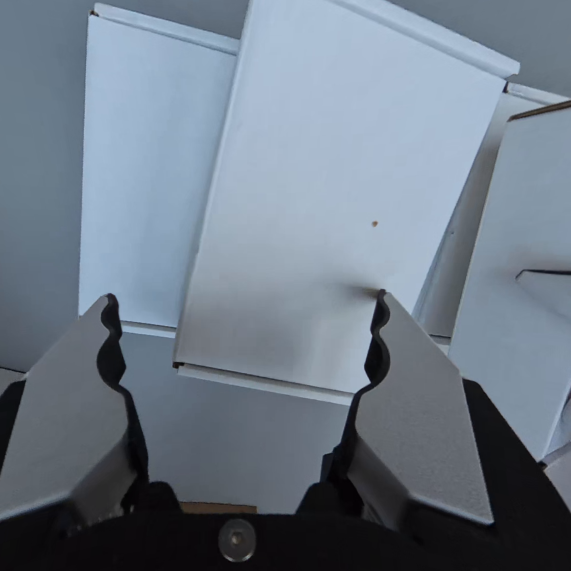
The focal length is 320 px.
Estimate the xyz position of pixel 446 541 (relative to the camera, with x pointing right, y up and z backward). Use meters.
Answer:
(0.026, -0.043, -0.053)

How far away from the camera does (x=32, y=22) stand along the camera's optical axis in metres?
0.181

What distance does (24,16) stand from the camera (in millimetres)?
180

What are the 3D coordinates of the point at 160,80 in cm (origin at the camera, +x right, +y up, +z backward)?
(-6.3, 9.9, -16.2)

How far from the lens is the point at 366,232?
5.75 inches

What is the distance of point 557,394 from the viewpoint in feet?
0.487

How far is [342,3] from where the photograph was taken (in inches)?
4.95

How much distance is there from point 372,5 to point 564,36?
0.223 meters

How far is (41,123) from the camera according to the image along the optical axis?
0.624 feet

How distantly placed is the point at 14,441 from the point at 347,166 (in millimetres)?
139

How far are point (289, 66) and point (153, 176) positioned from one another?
0.086 metres

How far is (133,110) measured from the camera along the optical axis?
16.1 centimetres

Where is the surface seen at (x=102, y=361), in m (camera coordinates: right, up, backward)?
(-0.054, -0.023, -0.085)

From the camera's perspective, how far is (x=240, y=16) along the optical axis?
8.26 inches

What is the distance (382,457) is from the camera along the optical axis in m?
0.065

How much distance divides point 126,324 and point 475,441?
0.565ft

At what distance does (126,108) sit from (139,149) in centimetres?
1.9
